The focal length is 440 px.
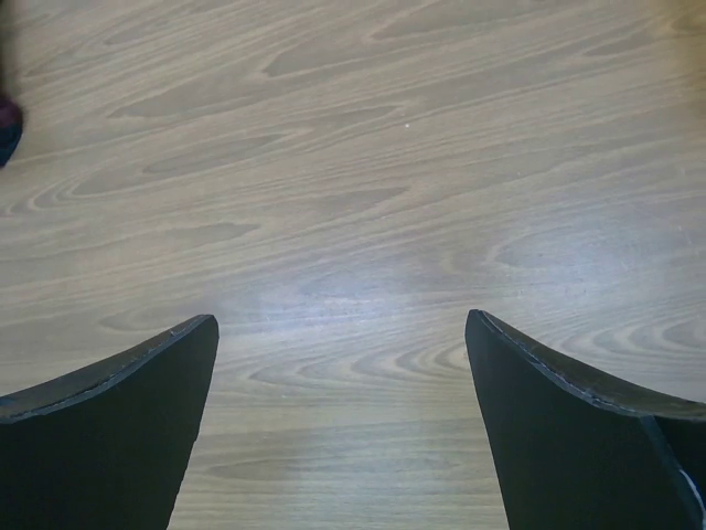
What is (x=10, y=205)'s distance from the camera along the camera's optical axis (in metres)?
0.492

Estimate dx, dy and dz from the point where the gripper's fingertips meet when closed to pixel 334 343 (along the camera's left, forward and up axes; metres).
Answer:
(0.011, 0.199, -0.041)

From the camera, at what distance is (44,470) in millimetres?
68

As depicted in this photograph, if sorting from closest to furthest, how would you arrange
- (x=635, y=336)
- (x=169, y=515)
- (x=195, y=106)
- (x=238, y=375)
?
(x=169, y=515), (x=635, y=336), (x=238, y=375), (x=195, y=106)

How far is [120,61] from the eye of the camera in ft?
1.550

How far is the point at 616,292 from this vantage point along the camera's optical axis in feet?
0.961

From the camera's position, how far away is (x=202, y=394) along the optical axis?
136 millimetres

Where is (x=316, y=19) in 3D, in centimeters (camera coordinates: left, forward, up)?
(3.6, 40.2, 23.1)

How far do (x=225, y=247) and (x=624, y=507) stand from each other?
0.368m

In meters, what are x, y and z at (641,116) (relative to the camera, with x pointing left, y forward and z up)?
(-0.202, 0.305, 0.107)

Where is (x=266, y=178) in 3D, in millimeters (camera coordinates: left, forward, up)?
(80, 392, 81)

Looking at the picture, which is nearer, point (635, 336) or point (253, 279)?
point (635, 336)

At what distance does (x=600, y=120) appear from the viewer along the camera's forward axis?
313mm

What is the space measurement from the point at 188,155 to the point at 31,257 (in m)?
0.218

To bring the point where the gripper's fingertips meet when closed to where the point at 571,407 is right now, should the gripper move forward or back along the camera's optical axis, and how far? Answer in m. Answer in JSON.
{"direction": "back", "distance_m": 0.071}

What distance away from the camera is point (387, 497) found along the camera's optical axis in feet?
1.042

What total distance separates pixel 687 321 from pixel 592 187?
10.7 centimetres

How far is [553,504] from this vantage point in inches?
3.40

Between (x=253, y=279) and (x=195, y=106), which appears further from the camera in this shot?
(x=195, y=106)

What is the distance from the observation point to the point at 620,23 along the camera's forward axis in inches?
12.55

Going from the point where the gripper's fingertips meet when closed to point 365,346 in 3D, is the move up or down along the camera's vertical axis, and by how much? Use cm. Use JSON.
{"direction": "down", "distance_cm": 4.1}

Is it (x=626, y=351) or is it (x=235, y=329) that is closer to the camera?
(x=626, y=351)

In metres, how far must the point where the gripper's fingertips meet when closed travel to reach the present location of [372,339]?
0.195

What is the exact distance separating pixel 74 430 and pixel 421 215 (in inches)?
11.58

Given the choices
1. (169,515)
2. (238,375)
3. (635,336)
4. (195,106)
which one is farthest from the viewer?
(195,106)

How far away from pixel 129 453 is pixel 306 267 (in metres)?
0.276

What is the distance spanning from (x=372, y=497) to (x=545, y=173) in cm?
27.1
